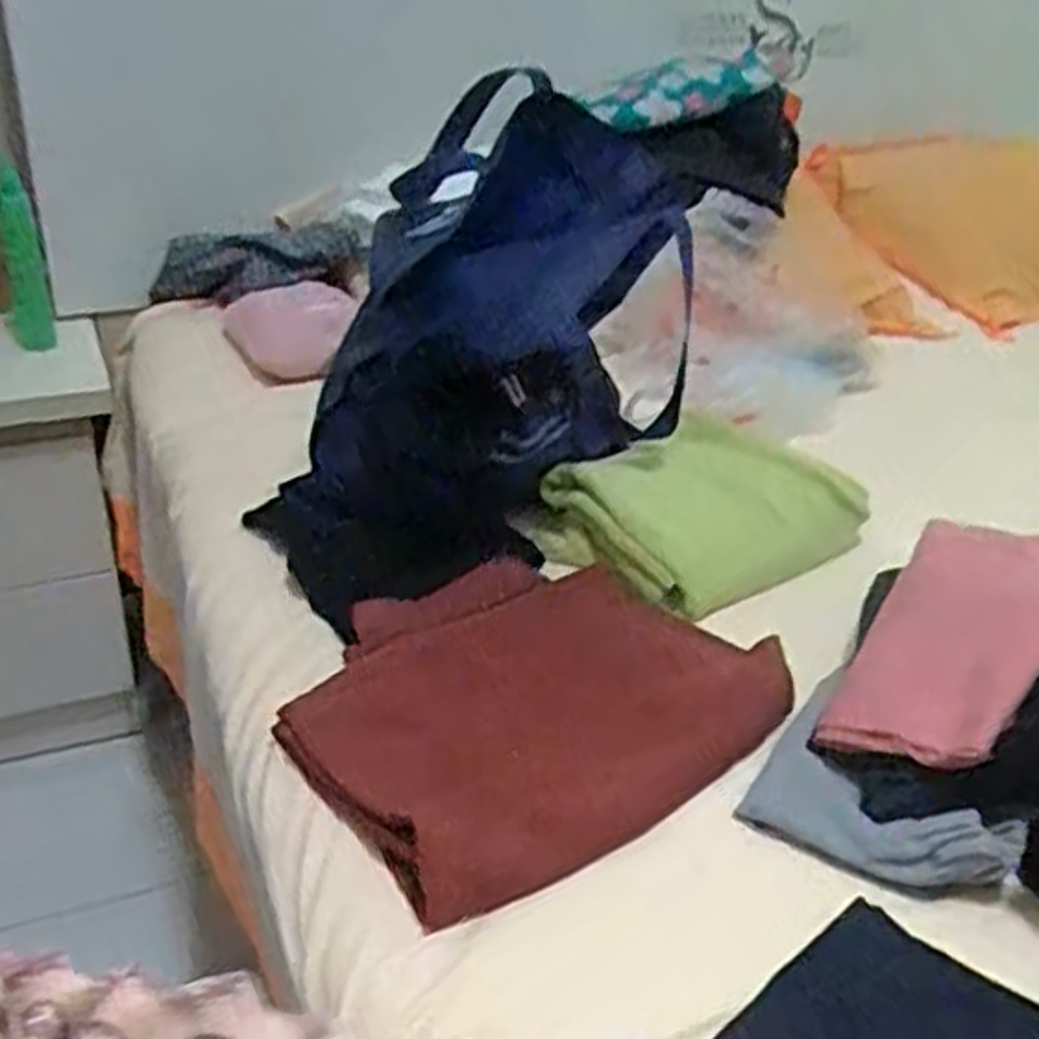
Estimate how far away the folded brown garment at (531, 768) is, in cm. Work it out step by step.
Edges: (414, 911), (779, 639)
Actual span ≈ 30.9 cm
Apparent span = √((779 − 414)² + (911 − 639)²) = 455 px
Focal length ≈ 1100 px
Distance = focal length × actual span ÷ apparent span = 1100 × 30.9 ÷ 455 = 74.7 cm
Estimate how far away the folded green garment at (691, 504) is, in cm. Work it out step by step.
Edges: (515, 525), (869, 509)
Actual span ≈ 29.3 cm
Apparent span = √((869 − 515)² + (525 − 509)²) = 354 px
Distance = focal length × actual span ÷ apparent span = 1100 × 29.3 ÷ 354 = 91.0 cm
